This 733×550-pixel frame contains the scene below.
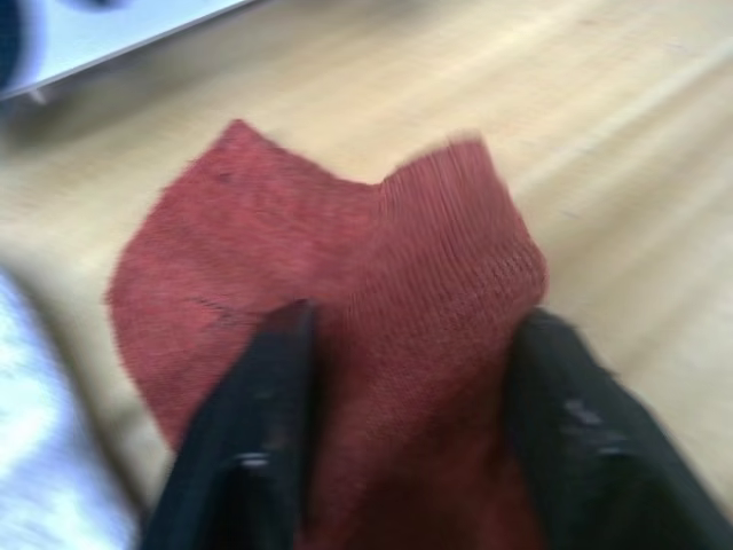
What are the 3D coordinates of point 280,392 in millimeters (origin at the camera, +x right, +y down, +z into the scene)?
(-12, 17, 63)

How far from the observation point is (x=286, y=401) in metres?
0.062

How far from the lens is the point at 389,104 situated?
0.129 meters

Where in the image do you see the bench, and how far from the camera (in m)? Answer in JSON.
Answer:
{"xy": [597, 148], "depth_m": 0.130}

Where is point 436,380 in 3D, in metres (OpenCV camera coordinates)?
(0.012, 0.018, 0.074)

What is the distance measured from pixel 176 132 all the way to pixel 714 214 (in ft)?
0.486

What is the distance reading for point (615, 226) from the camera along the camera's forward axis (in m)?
0.119

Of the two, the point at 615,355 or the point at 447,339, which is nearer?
the point at 447,339

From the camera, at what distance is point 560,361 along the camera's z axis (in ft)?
0.219

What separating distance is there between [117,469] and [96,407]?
0.51 inches

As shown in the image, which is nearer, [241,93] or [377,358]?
[377,358]

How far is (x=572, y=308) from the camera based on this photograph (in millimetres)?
109

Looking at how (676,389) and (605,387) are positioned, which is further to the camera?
(676,389)

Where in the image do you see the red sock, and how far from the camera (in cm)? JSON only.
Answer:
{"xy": [344, 345], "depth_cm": 8.1}

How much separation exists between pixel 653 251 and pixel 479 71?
0.074 meters

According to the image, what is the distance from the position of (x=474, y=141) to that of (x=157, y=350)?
81 mm

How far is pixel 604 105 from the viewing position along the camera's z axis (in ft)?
0.448

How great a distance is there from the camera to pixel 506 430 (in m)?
0.075

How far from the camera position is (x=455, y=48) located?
5.64 inches
